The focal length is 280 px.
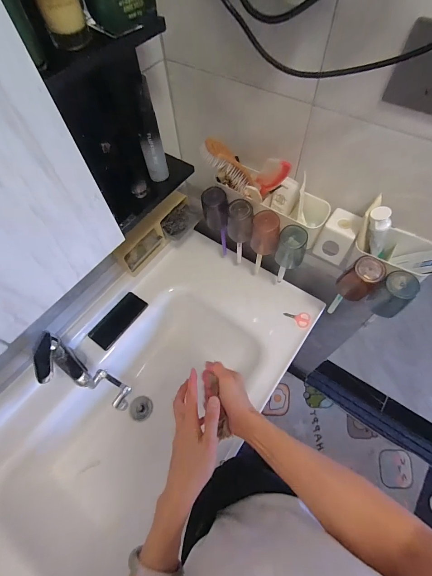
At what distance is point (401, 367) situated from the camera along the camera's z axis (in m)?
1.475

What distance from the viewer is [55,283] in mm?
435

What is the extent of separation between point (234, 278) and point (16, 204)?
55.9 centimetres

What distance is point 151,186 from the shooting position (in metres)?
0.588

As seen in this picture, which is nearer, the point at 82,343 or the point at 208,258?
the point at 82,343

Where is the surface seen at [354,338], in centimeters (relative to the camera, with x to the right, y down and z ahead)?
(73.2, 26.9, 148.0)

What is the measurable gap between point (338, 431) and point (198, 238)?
3.647 ft

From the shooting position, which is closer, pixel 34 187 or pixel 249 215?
pixel 34 187

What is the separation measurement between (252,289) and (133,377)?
409mm

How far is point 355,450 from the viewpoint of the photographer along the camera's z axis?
126.3 cm

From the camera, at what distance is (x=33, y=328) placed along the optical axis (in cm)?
60.8

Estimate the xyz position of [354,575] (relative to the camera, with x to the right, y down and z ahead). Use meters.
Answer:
(0.121, 0.252, 0.246)

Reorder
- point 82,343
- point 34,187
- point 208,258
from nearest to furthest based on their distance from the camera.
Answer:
point 34,187
point 82,343
point 208,258

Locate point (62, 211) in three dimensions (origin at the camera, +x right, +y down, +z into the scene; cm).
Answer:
(-21.0, -10.5, 38.3)

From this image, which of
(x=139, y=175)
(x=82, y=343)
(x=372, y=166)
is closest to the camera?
(x=372, y=166)

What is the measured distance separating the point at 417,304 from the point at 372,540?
1.724 m

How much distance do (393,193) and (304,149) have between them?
0.177 m

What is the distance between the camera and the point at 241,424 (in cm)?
42.2

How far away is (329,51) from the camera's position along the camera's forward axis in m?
0.393

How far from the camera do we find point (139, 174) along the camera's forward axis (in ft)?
1.826

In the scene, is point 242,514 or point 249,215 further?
point 249,215

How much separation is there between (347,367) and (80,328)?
129.7cm

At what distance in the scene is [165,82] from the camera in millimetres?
588
